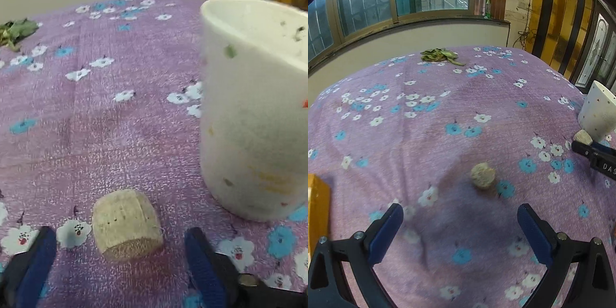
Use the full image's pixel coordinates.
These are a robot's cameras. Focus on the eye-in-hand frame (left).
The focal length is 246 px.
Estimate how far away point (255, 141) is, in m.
0.08
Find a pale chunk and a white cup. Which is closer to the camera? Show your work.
Pale chunk: pixel (126, 232), depth ≈ 10.7 cm
White cup: pixel (284, 108), depth ≈ 6.3 cm
Depths: 6.3 < 10.7
Closer to the camera: white cup
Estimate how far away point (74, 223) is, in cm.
14.2
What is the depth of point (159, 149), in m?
0.17
